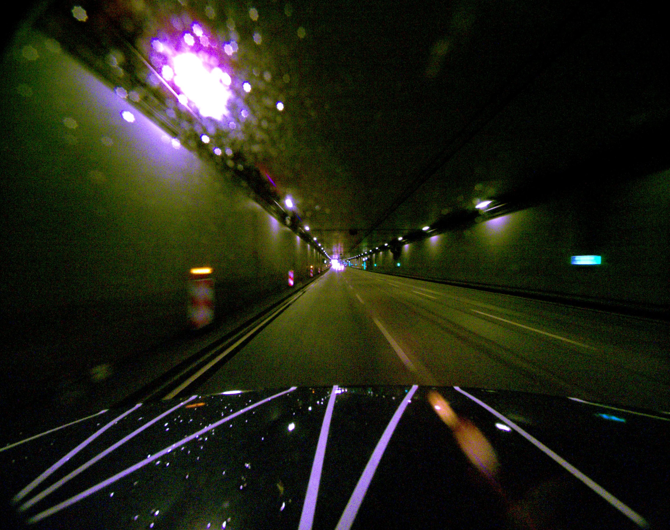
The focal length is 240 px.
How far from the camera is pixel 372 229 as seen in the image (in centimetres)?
2218

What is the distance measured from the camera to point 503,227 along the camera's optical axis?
12.9 metres

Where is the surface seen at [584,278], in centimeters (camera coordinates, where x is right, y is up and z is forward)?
(910, -38, 862)

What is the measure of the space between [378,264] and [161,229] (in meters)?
48.3

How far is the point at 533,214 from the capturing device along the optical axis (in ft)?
35.8

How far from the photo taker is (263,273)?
35.6ft

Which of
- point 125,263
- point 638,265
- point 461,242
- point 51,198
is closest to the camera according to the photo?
point 51,198

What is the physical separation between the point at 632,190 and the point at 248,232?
1263cm

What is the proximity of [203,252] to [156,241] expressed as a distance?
1549 millimetres

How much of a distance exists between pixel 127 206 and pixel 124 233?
0.44 m

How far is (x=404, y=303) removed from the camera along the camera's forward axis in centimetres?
1038

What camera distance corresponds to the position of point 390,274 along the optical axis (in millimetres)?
38093

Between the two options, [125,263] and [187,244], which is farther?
[187,244]

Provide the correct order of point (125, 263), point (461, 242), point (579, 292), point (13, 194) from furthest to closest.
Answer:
point (461, 242) > point (579, 292) > point (125, 263) > point (13, 194)

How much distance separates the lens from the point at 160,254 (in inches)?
178

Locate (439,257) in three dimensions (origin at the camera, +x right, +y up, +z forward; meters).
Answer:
(9.15, 0.91, 20.82)

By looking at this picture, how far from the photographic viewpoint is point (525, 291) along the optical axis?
11.3 m

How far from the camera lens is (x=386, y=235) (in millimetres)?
26118

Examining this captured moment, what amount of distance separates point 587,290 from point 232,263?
12538mm

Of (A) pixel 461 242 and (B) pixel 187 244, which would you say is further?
(A) pixel 461 242

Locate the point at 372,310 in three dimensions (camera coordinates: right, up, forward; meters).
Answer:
(1.36, -1.60, 8.82)

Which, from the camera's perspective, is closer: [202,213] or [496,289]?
[202,213]

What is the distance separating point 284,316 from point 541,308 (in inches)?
372
